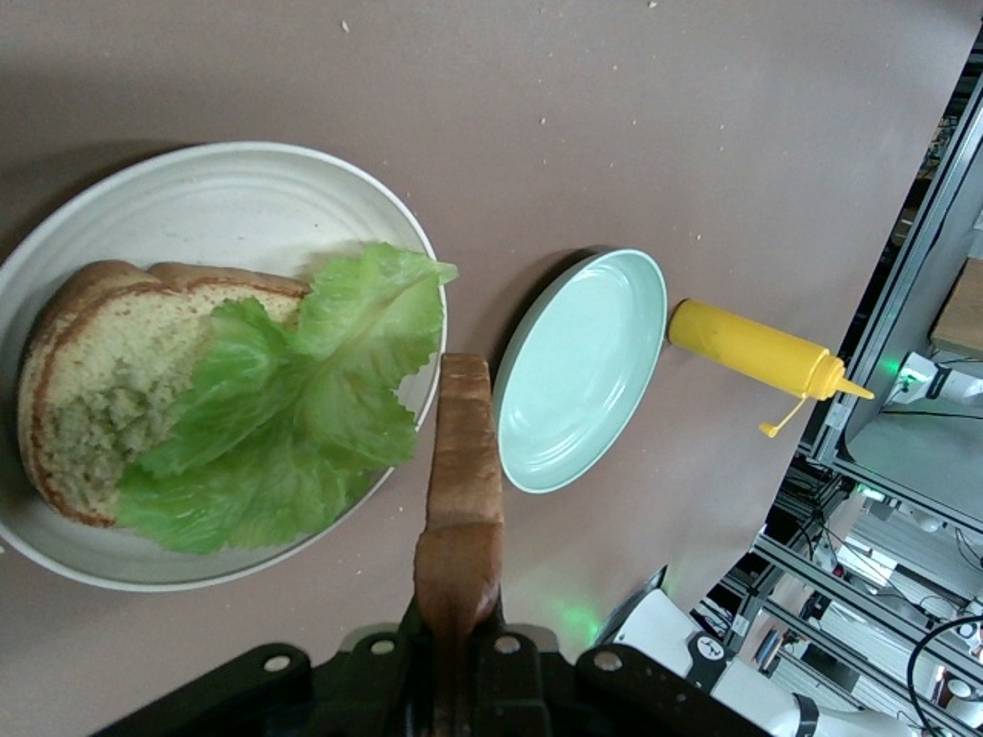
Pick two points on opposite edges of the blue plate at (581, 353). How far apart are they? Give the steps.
True span ≈ 19.6 cm
Edge pixels: (517, 485), (635, 250)
Span in the image = √((635 − 517)² + (485 − 250)²) = 263 px
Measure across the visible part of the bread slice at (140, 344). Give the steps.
True span ≈ 9.5 cm
Edge pixels: (27, 472), (210, 267)
Span in the image = √((210 − 27)² + (472 − 267)²) = 275 px
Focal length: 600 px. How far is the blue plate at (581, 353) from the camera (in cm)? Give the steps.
Depth = focal length × true span ÷ span in the image = 600 × 19.6 ÷ 263 = 44.7 cm
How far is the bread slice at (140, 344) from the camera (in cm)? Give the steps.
Depth = focal length × true span ÷ span in the image = 600 × 9.5 ÷ 275 = 20.7 cm
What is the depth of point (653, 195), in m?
0.468
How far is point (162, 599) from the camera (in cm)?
29.0
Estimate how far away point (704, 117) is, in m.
0.475
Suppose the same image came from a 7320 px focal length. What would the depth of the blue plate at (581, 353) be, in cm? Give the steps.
Depth = focal length × true span ÷ span in the image = 7320 × 19.6 ÷ 263 = 545.5 cm
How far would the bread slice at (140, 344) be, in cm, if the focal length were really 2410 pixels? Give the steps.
Depth = focal length × true span ÷ span in the image = 2410 × 9.5 ÷ 275 = 83.3 cm
